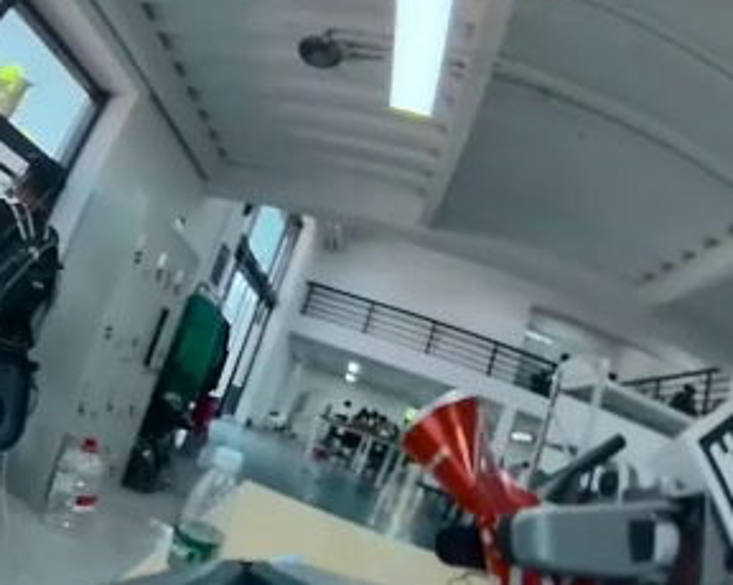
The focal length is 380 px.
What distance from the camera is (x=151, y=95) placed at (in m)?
2.173

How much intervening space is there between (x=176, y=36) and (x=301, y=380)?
3880mm

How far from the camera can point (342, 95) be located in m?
2.278

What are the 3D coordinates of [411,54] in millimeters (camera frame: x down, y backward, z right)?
(-936, -1520, 216)

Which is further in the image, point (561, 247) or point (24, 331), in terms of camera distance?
point (561, 247)

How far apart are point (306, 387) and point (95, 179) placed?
11.677ft

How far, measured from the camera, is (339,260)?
5334mm

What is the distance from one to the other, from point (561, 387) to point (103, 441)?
125.42 inches

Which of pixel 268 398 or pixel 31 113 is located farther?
pixel 268 398

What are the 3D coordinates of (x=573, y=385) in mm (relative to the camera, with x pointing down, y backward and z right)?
(596, -2744, 1512)

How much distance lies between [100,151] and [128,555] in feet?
7.535

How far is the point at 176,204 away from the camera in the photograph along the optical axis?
279.6 cm

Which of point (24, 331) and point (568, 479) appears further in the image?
point (24, 331)

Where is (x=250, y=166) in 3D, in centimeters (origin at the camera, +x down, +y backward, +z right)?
(-110.3, -319.6, -92.7)

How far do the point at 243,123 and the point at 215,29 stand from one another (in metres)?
0.824

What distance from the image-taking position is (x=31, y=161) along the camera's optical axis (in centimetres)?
157.8

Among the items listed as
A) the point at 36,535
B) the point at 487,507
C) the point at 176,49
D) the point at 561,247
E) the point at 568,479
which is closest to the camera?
the point at 487,507

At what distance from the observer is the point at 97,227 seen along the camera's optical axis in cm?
174.0

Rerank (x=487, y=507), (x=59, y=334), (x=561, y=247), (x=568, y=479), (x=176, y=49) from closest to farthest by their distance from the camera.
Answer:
(x=487, y=507)
(x=568, y=479)
(x=59, y=334)
(x=176, y=49)
(x=561, y=247)

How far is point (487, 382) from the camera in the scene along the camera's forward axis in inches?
195.00

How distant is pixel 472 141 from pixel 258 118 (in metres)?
1.390

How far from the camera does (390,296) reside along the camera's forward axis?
5188mm

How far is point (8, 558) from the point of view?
0.802 meters
